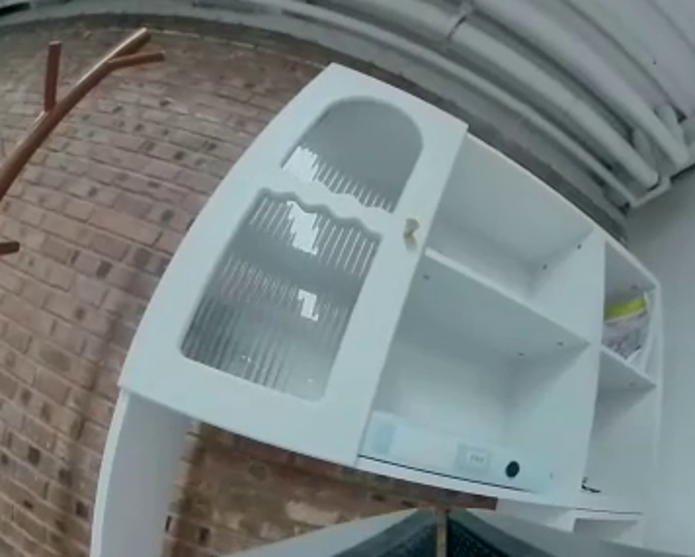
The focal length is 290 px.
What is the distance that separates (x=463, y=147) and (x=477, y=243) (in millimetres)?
271

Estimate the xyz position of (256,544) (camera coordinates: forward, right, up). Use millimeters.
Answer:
(476, -236, -529)

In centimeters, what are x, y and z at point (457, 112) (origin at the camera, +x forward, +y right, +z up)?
(111.8, 39.3, 68.7)

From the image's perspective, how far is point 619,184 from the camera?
3.071 feet

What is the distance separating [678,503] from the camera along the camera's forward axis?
1.048 ft

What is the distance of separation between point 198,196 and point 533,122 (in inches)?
45.31

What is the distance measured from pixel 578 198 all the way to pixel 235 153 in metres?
1.325

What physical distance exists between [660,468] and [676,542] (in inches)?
9.82

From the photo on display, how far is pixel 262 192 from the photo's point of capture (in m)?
0.428

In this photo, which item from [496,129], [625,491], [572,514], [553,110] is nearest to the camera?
[572,514]

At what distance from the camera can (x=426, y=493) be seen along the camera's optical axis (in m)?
0.542

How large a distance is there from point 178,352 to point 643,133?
183.8 cm

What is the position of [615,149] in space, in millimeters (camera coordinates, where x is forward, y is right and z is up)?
(833, 942, 575)

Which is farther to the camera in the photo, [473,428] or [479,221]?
[479,221]

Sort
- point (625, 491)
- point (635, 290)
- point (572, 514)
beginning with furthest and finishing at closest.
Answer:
point (635, 290) > point (625, 491) > point (572, 514)

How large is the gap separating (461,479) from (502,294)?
29.8cm

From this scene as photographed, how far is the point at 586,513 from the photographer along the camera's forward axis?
283mm

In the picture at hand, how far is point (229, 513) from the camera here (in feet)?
1.645

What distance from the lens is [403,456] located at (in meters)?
0.312

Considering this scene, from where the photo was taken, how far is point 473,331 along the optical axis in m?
0.587

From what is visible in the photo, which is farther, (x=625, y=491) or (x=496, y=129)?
(x=496, y=129)

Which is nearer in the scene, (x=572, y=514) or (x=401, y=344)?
(x=572, y=514)

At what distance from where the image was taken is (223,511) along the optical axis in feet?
1.648
